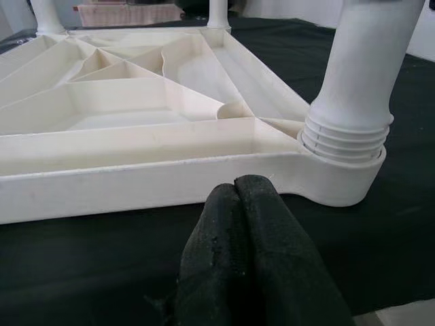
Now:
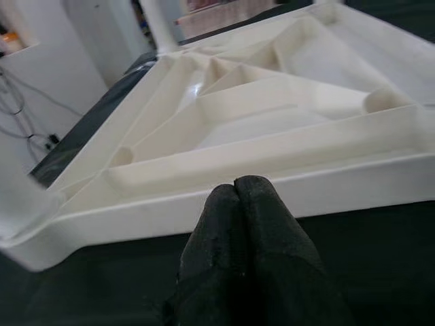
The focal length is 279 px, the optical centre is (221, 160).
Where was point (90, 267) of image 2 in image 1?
out of view
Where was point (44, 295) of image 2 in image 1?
out of view
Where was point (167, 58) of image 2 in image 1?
[47, 38]
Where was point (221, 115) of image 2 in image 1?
[93, 105]
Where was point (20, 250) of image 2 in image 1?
out of view
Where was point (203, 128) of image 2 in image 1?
[71, 115]
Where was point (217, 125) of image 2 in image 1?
[88, 114]
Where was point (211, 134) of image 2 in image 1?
[78, 122]
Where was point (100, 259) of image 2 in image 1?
out of view
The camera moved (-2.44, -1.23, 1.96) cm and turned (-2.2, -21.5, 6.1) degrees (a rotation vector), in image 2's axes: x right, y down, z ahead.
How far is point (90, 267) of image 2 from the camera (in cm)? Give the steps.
Match in image 1: out of view, so can't triangulate
Depth by eye ≈ 20.4 cm
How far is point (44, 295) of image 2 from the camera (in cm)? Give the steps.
Match in image 1: out of view, so can't triangulate
Depth by eye ≈ 20.2 cm
